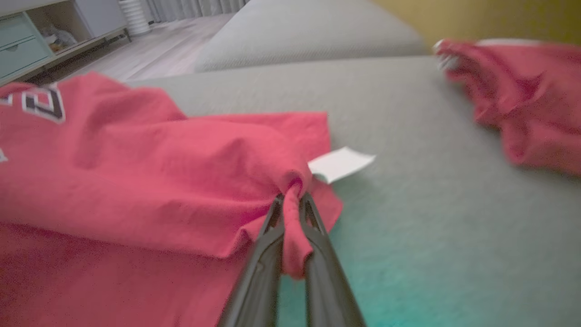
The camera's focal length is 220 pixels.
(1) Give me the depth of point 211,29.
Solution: Depth: 2.328 m.
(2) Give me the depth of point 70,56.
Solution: Depth: 1.840 m.
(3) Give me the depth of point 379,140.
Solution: Depth: 0.158 m.
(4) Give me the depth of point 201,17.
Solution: Depth: 2.952 m.
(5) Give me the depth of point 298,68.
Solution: Depth: 0.280 m.
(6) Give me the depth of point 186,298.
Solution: Depth: 0.095 m.
